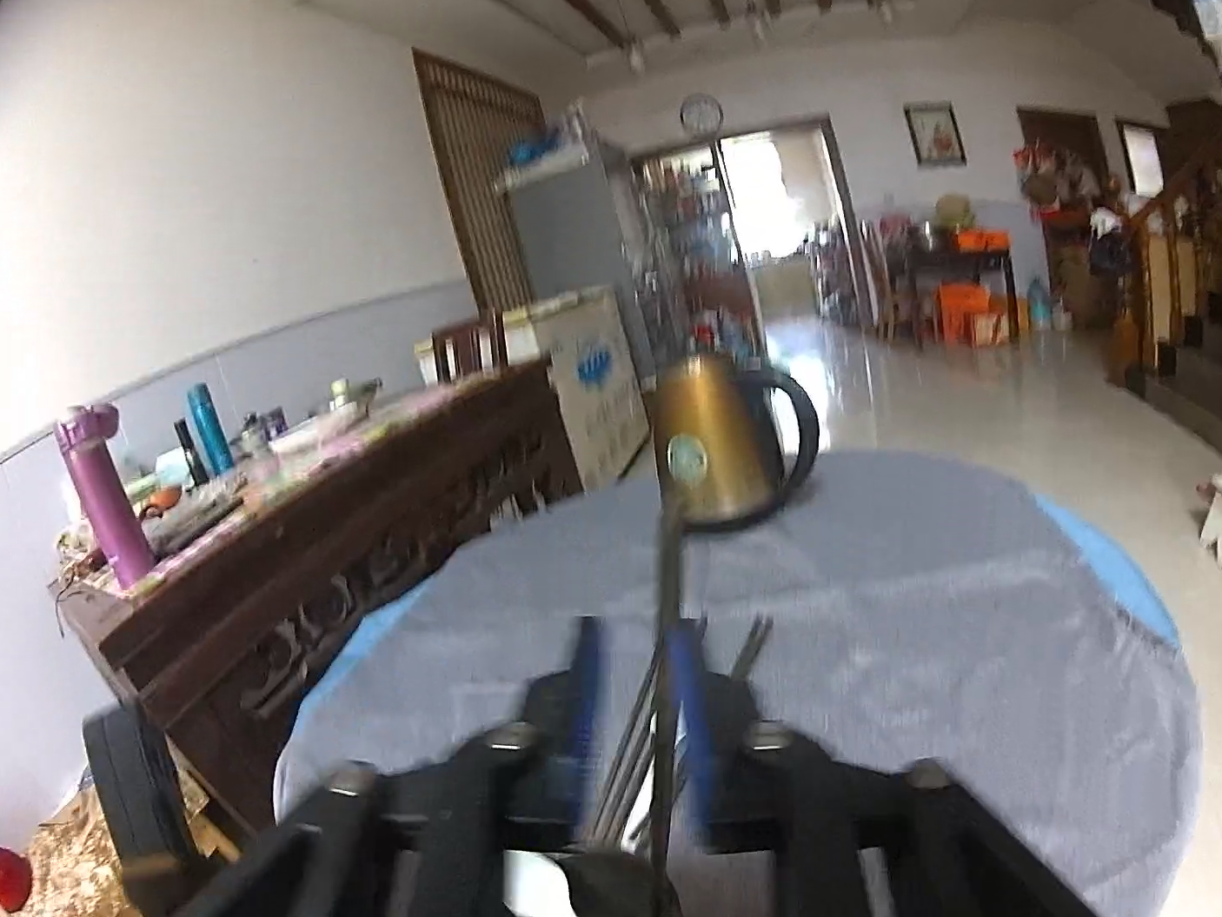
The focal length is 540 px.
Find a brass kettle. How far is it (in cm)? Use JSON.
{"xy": [717, 442], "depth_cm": 60.1}
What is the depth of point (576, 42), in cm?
277.4
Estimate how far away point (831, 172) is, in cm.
374.5
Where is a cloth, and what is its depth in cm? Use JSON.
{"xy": [939, 619], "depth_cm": 40.3}
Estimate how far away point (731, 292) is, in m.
4.437
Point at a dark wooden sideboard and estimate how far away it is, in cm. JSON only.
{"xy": [224, 650], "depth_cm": 42.1}
